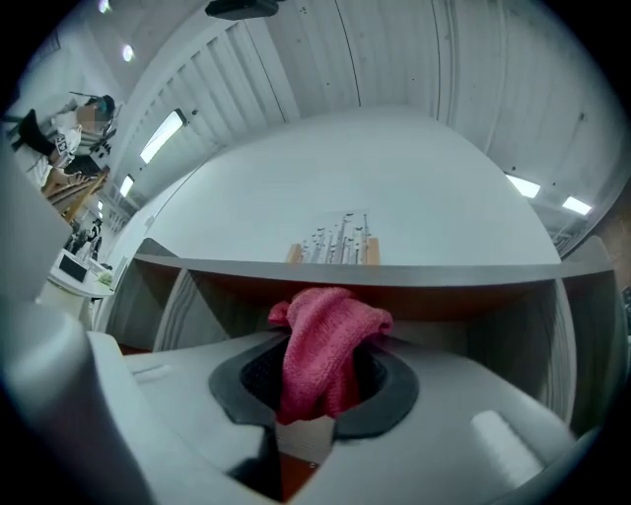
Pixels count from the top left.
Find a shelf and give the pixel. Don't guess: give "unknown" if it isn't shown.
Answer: (x=444, y=275)
